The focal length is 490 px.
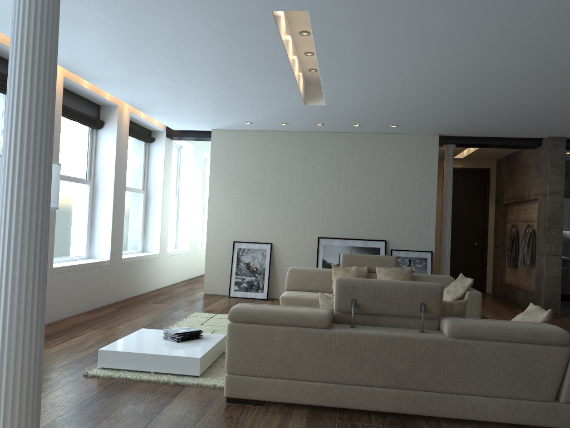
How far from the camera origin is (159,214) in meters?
9.37

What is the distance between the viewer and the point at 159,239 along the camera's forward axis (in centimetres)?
935

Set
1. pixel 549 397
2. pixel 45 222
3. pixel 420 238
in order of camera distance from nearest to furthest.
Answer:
pixel 45 222 < pixel 549 397 < pixel 420 238

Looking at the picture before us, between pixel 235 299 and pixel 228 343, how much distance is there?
16.3ft

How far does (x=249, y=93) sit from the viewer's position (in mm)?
6379

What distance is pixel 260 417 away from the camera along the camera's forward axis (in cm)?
338

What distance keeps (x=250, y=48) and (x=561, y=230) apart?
6.28 m

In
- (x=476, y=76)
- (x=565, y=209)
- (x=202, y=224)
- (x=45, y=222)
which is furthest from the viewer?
(x=202, y=224)

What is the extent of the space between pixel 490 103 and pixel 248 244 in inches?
180

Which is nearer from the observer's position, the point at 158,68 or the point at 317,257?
the point at 158,68

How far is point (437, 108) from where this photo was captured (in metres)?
6.71

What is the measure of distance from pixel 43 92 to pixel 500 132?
777cm

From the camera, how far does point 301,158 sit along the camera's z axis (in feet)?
28.8

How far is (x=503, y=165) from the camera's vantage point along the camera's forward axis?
10645 mm

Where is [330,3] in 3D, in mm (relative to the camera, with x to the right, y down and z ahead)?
(345, -1581, 3705)

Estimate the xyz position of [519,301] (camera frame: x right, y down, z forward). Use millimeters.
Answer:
(4421, 1652, 9301)

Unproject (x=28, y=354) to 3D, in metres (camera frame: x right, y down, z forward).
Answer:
(-0.92, 0.51, 1.78)

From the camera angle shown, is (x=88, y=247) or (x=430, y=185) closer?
(x=88, y=247)

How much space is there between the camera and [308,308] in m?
3.74

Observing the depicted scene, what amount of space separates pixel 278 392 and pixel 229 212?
561 centimetres

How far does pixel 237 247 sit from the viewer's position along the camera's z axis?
884 centimetres

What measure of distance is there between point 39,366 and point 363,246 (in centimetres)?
710

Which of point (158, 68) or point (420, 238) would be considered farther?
point (420, 238)
